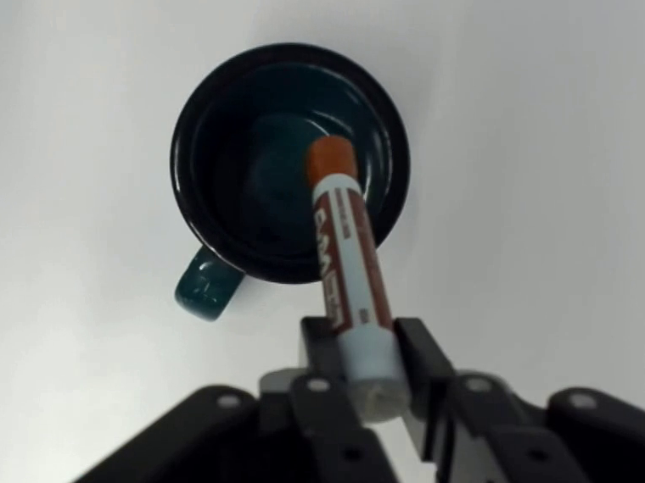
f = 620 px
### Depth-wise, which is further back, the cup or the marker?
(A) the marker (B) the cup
(B)

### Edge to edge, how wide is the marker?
17 mm

